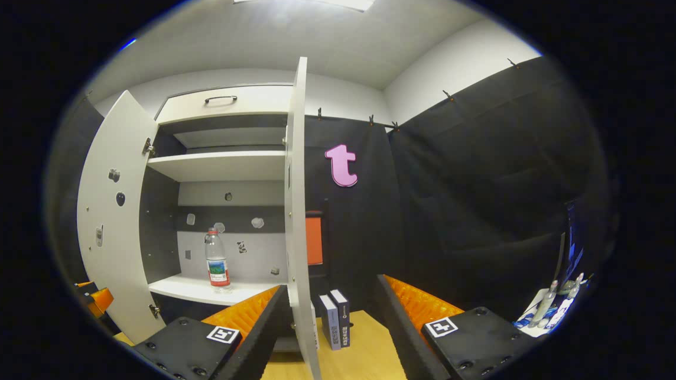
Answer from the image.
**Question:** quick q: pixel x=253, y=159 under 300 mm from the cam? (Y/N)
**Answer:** N.

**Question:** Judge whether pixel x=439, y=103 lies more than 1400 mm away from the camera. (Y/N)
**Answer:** N.

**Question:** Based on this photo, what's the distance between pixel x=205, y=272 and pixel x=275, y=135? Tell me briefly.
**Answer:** From pixel x=205, y=272 to pixel x=275, y=135 it is 750 mm.

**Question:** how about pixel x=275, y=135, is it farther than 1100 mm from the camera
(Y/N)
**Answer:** N.

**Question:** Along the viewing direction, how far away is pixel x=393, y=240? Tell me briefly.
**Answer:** From the lens, pixel x=393, y=240 is about 1085 mm away.

